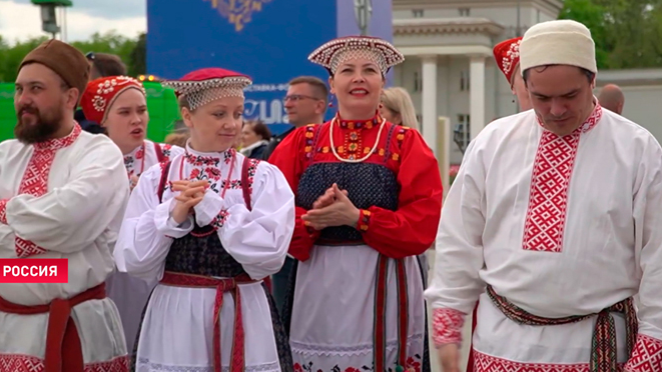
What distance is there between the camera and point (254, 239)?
12.3 ft

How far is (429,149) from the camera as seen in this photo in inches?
177

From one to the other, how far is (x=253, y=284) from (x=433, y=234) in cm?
89

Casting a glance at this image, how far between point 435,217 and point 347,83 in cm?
72

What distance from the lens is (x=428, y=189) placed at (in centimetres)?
444

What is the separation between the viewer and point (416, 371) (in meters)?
4.55

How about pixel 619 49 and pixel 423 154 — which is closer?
pixel 423 154

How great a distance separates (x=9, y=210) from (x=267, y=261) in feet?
3.76

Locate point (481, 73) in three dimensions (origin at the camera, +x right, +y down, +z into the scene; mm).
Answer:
(7616, -5712, 50757)

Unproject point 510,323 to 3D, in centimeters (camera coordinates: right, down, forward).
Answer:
(54, 42, 301)

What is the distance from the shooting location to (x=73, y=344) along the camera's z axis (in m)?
4.22

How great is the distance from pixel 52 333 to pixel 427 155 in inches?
69.8

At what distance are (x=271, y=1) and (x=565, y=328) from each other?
757 cm

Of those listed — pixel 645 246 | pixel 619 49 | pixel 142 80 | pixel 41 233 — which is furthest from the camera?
pixel 619 49

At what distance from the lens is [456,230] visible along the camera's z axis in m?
3.16

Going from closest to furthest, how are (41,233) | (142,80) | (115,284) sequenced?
(41,233) < (115,284) < (142,80)

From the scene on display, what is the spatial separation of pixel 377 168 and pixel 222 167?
77 cm

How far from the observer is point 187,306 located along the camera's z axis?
12.6ft

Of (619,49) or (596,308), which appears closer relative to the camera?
(596,308)

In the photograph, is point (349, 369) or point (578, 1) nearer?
point (349, 369)

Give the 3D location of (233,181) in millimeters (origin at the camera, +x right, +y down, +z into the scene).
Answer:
(-383, -18, 3962)

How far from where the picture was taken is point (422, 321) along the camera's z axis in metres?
4.62

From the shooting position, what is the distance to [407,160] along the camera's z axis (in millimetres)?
4435
